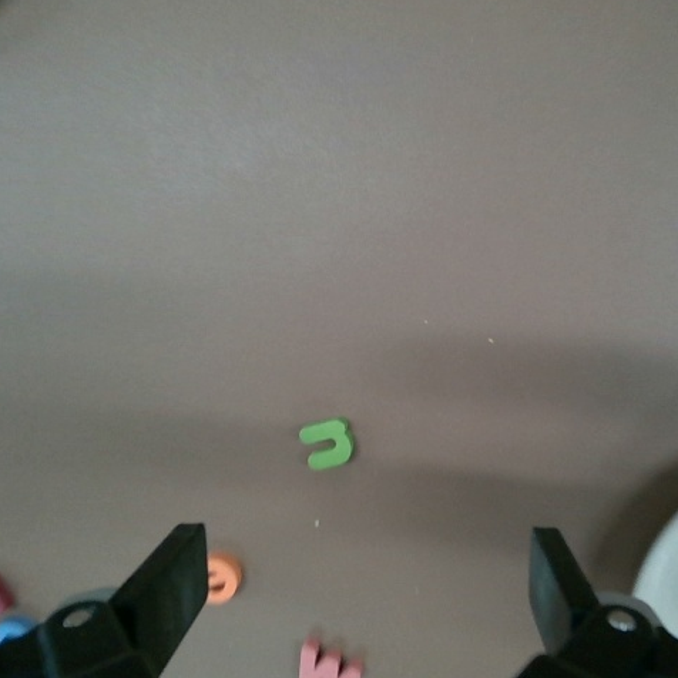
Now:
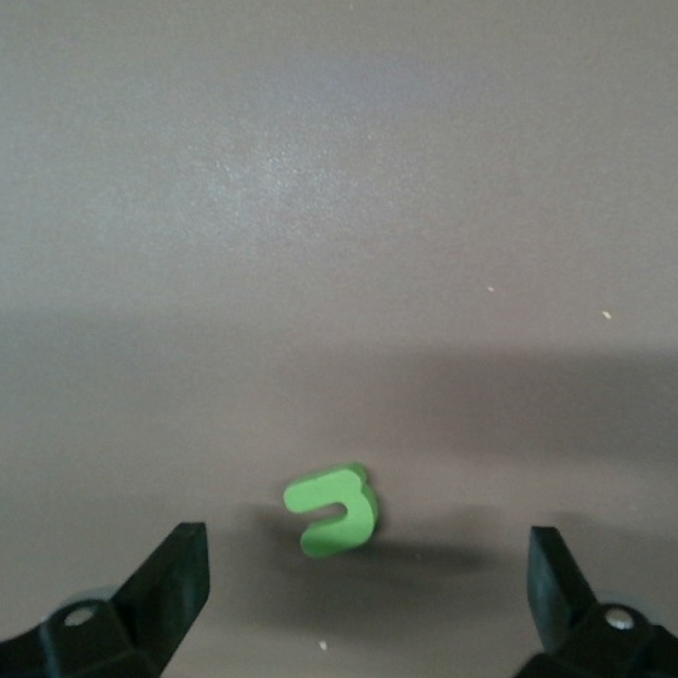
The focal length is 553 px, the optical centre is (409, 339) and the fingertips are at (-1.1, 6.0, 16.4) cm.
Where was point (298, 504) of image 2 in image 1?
[306, 439]
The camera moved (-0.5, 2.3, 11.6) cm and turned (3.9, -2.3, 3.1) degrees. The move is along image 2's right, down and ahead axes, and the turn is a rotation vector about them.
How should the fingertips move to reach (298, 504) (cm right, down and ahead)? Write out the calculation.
In image 1: (306, 439)
Lens distortion: small
With the camera's turn undone = (306, 439) rotated by (-3.9, 2.3, -3.1) degrees = (334, 483)
Shift in x = 334 - 298 = 36 px
Pixels from centre = 334 - 409 = -75 px
Depth = (focal length * move right - pixels from centre * move ahead) / shift = (553 * (-0.5) - (-75) * 11.6) / 36 = (-276.5 - (-870)) / 36 = 593.5 / 36 = 16.5 cm
Right of the camera = (x - centre x) * depth / focal length = (298 - 409) * 16.5 / 553 = -3.3 cm
Down from the camera = (y - centre y) * depth / focal length = (504 - 339) * 16.5 / 553 = 4.9 cm
Offset = (right, down, depth) - fingertips = (-3.3, 4.9, 16.5) - (-1.1, 6.0, 16.4) = (-2.2, -1.1, 0.1) cm
Is that point where the fingertips would close? maybe
